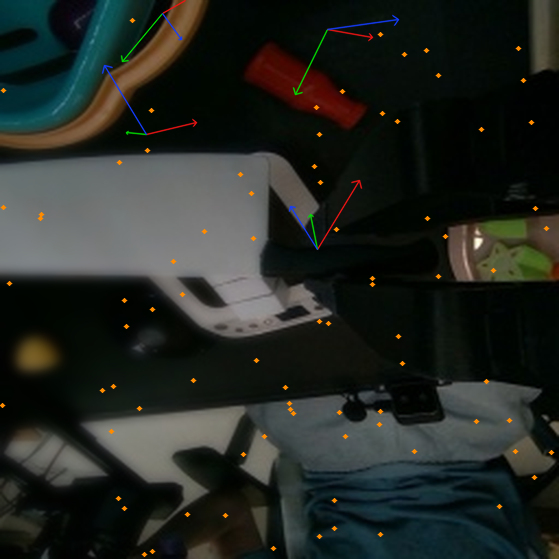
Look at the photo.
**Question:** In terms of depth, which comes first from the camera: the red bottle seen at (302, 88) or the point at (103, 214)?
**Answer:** The point at (103, 214) is closer.

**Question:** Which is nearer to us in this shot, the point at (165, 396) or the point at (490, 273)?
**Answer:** The point at (490, 273) is in front.

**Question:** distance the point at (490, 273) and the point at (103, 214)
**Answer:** My estimate is 28.2 cm.

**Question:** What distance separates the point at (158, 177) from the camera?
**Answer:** Roughly 12.0 cm from the viewpoint.

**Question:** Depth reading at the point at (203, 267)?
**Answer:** About 12.0 cm.

